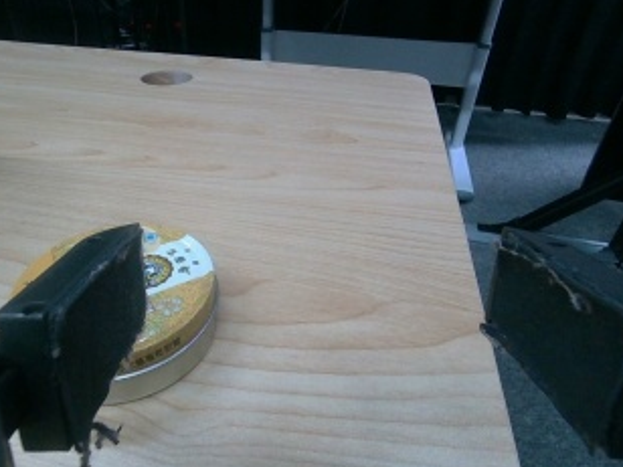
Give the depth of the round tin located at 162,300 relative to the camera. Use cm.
approx. 14.3 cm
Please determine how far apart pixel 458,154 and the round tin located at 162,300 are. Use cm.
approx. 152.1 cm
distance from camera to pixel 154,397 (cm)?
approx. 13.9 cm
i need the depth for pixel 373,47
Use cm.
approx. 141.3 cm
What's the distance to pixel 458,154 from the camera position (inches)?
approx. 60.4 in
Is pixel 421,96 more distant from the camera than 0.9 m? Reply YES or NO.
NO
